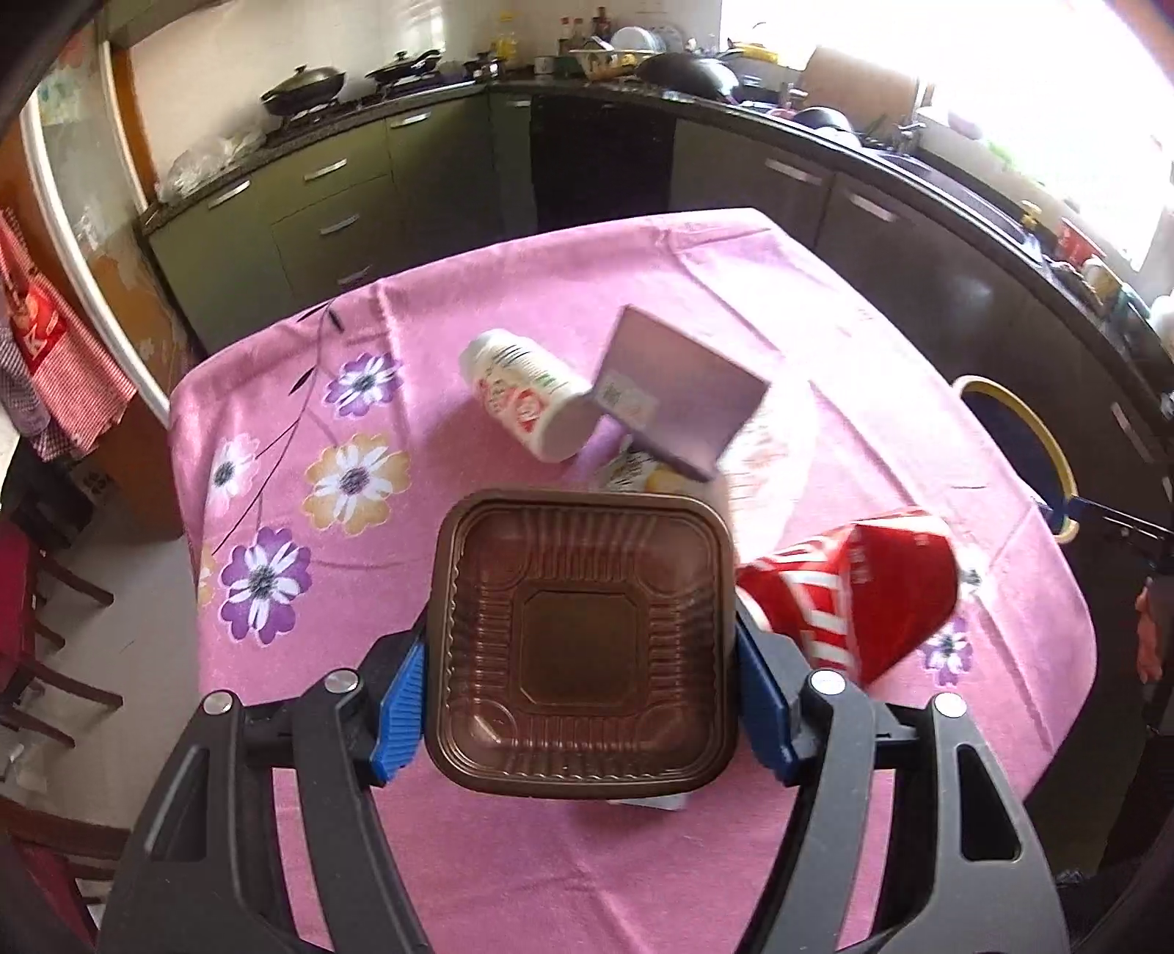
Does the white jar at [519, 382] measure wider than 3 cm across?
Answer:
Yep
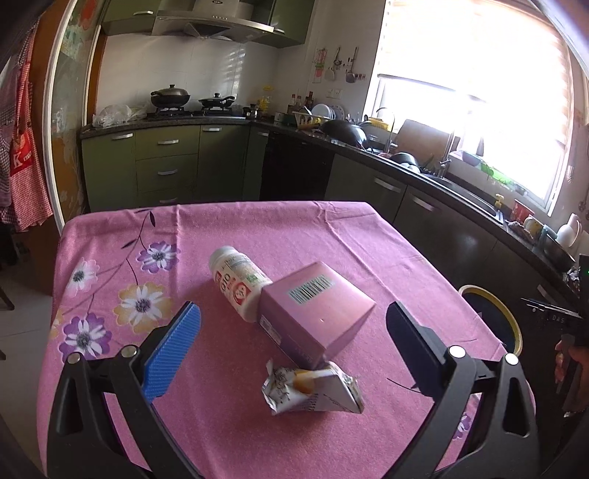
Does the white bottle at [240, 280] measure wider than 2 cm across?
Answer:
Yep
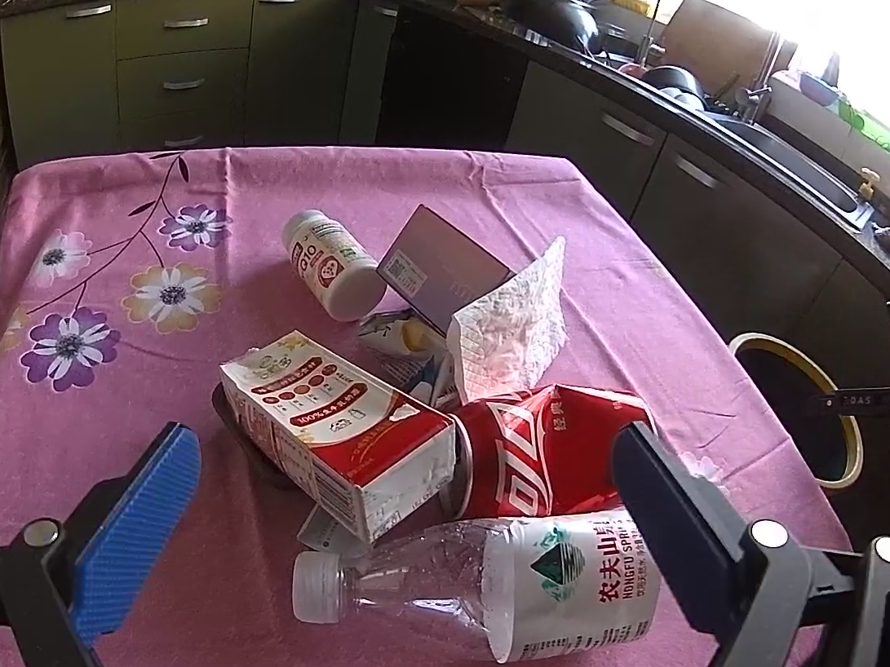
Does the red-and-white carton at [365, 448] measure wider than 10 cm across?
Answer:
Nope
